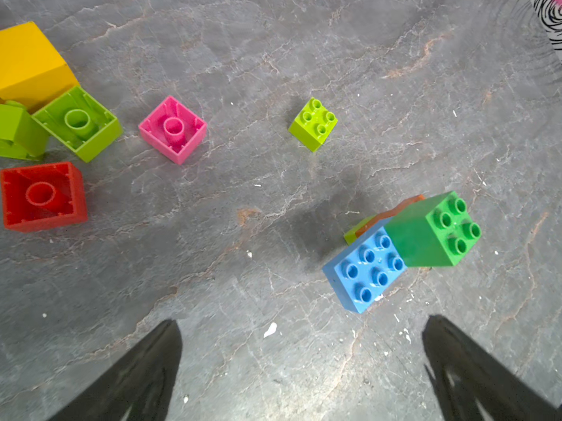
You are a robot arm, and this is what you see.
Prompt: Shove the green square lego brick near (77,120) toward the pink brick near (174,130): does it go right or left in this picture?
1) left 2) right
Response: 2

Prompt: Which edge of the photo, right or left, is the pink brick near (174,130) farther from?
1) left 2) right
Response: 2

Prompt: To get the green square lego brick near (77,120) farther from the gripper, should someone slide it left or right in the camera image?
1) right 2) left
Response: 2

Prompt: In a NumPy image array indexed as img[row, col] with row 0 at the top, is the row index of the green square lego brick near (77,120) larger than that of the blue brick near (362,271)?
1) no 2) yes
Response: 1

